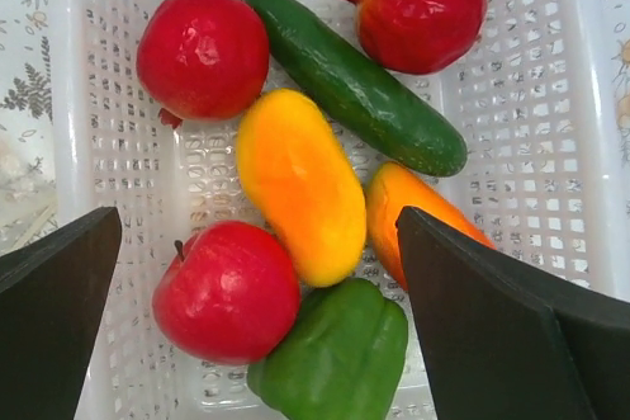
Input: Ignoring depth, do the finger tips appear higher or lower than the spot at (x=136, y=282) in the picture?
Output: higher
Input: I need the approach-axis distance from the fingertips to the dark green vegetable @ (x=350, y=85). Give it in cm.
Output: 14.0 centimeters
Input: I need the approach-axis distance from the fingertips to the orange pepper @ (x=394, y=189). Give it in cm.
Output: 9.3 centimeters
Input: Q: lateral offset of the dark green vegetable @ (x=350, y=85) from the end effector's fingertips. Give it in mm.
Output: right: 53 millimeters
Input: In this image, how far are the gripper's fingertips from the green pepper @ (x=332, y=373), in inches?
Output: 5.9 inches
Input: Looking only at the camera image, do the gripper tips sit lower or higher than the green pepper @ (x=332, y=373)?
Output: higher
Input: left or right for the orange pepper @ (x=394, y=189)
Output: right
